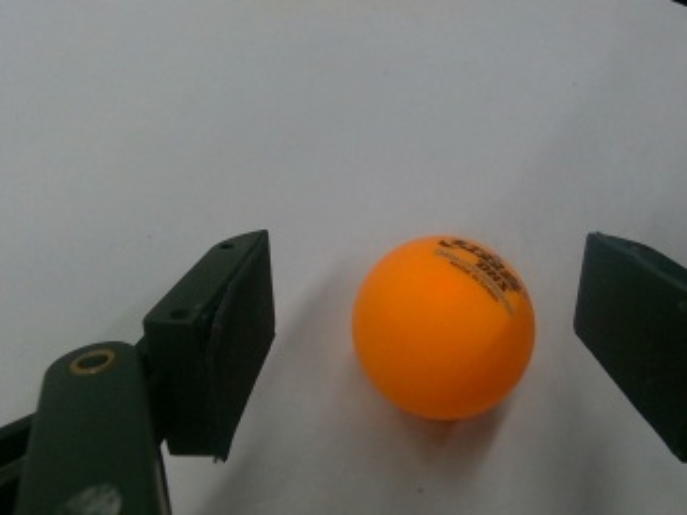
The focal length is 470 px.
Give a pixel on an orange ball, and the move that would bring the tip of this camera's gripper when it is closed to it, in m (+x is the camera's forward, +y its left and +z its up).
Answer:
(445, 327), offset (-0.025, -0.001, -0.011)

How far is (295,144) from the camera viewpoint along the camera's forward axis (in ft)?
0.519

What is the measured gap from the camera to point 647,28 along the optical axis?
0.213 meters

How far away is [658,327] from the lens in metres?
0.074

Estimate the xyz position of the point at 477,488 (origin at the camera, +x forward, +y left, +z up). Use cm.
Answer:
(10.5, -3.1, -5.3)

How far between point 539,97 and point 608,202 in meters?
0.054

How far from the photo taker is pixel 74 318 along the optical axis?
0.121 m

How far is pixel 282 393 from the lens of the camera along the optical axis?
0.374 feet

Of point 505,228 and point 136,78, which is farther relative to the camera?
point 136,78

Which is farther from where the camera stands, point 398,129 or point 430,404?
point 398,129

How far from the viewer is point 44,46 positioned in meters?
0.175

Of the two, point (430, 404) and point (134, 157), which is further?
point (134, 157)

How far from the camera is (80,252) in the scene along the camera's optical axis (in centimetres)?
13.1

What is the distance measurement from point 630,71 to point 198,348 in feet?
0.706

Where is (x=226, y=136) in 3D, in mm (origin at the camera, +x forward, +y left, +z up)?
(158, 38, 40)

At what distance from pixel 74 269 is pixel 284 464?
0.076 m

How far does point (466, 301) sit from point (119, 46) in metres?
0.165

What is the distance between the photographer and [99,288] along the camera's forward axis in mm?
126
